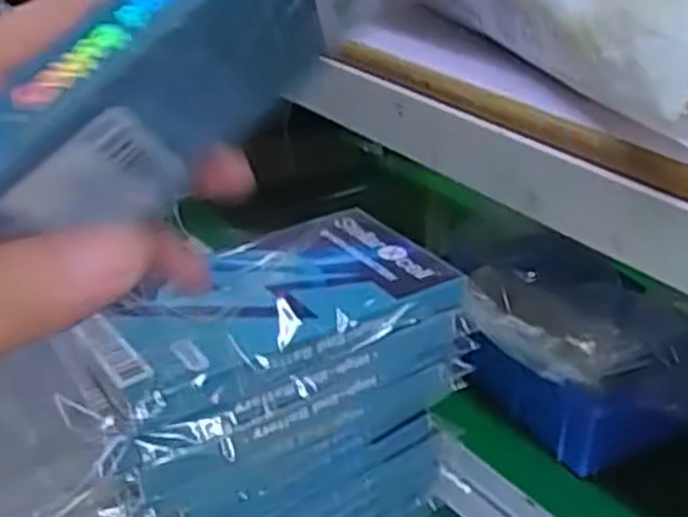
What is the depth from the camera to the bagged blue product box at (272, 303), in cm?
30.2
